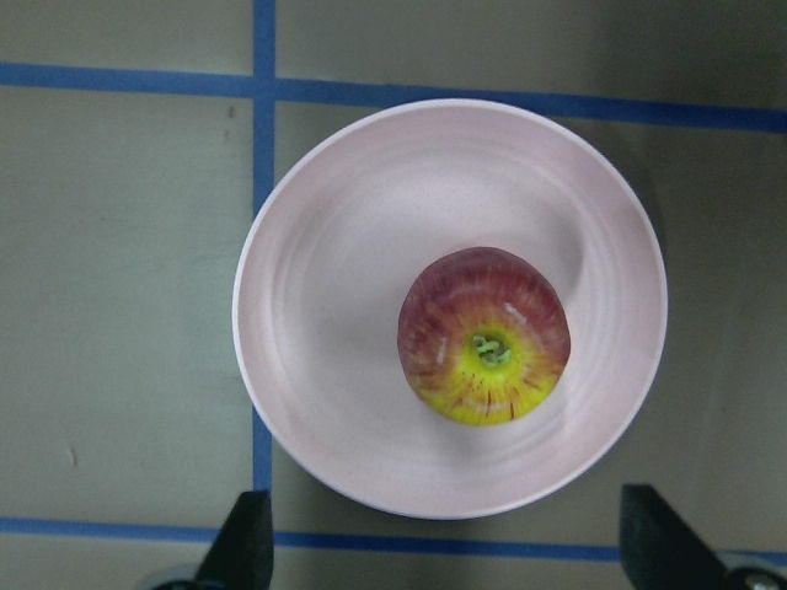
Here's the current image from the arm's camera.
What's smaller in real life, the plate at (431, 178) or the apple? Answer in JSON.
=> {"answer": "apple"}
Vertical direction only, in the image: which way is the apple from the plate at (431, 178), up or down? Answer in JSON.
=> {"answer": "down"}
